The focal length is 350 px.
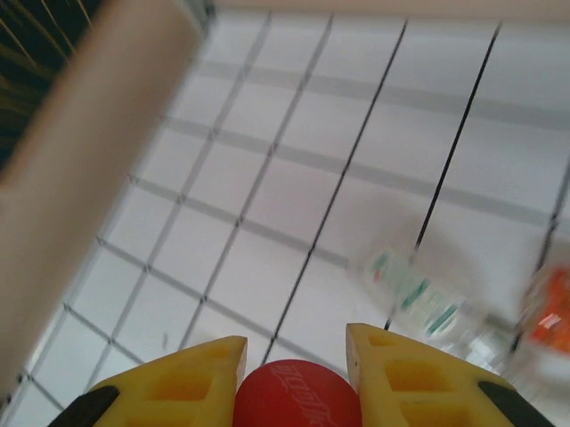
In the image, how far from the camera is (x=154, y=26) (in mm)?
555

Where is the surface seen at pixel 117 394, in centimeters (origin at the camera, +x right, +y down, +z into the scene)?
(-2.9, 3.1, 6.1)

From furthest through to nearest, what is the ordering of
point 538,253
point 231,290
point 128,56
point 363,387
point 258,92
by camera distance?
point 128,56
point 258,92
point 231,290
point 538,253
point 363,387

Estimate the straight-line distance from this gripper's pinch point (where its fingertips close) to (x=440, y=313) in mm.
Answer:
210

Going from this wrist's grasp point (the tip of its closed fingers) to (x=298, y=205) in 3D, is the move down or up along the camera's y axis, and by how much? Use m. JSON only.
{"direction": "up", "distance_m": 0.048}

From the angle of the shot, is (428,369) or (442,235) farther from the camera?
(442,235)

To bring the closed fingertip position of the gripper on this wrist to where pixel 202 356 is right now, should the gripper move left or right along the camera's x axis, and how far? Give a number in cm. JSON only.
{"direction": "left", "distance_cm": 2.0}

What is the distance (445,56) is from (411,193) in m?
0.167

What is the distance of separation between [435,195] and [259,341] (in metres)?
0.235

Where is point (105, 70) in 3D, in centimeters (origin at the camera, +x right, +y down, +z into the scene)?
(-26.2, -21.5, 51.0)

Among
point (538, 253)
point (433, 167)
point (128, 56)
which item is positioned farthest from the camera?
point (128, 56)

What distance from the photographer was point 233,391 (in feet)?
0.220

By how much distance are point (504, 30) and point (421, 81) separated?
97mm

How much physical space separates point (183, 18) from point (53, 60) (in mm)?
234

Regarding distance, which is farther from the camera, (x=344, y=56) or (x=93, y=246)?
(x=93, y=246)

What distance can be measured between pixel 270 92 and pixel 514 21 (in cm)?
28.5

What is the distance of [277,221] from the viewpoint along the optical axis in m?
0.406

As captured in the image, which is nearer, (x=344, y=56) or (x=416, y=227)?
(x=416, y=227)

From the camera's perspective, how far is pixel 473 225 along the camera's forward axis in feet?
1.077

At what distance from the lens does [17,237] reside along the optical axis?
18.62 inches

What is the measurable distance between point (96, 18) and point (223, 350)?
0.564m

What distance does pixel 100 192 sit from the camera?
0.533 meters

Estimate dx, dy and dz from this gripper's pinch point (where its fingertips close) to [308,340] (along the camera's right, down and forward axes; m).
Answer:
(0.022, 0.089, 0.259)

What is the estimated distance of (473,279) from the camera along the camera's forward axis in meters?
0.315

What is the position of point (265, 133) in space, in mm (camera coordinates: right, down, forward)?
(-24, -107, 451)

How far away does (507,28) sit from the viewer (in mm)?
374

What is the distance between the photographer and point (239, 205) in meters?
0.432
